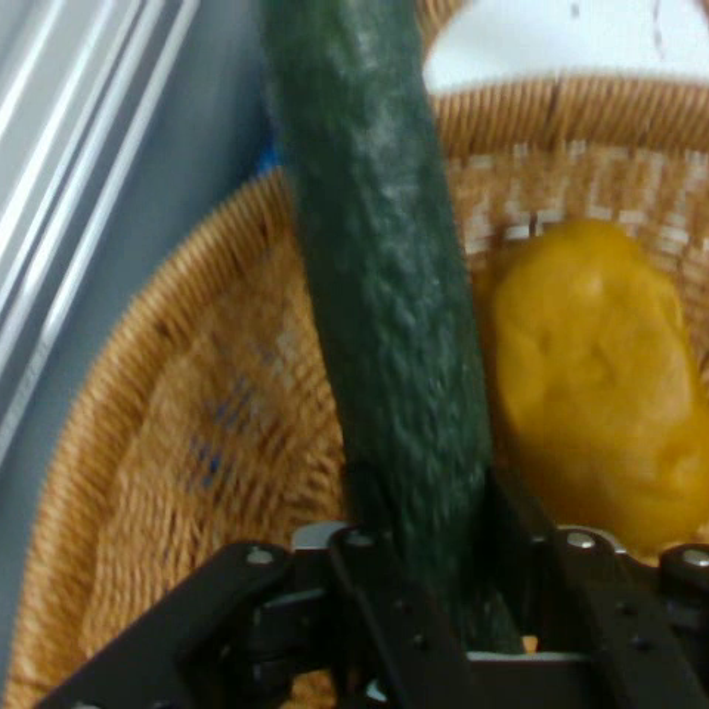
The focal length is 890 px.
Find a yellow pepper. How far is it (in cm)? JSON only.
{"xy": [603, 417], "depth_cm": 22.9}
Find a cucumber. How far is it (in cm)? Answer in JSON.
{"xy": [353, 121], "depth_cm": 15.5}
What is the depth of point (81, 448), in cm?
25.0
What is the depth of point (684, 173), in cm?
26.6
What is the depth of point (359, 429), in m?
0.166
